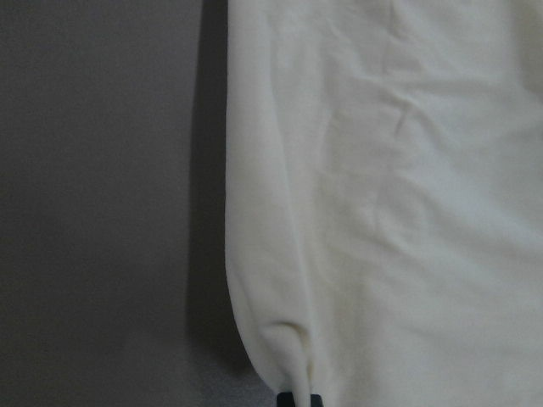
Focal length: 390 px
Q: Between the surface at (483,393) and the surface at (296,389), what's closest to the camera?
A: surface at (296,389)
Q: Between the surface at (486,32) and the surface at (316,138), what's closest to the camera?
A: surface at (316,138)
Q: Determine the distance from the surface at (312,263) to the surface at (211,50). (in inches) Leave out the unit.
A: 3.9
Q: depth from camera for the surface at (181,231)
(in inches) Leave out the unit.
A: 6.3
